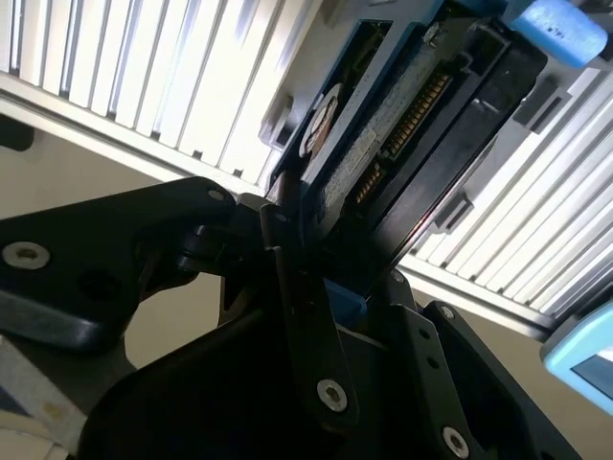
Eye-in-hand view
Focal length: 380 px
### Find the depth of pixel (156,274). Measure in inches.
3.9 inches from the camera.

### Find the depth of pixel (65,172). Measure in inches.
48.0 inches from the camera.

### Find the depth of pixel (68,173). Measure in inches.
48.0 inches from the camera.

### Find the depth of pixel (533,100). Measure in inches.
11.9 inches from the camera.

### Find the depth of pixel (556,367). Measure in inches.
17.0 inches from the camera.

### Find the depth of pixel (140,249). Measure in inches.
3.4 inches from the camera.

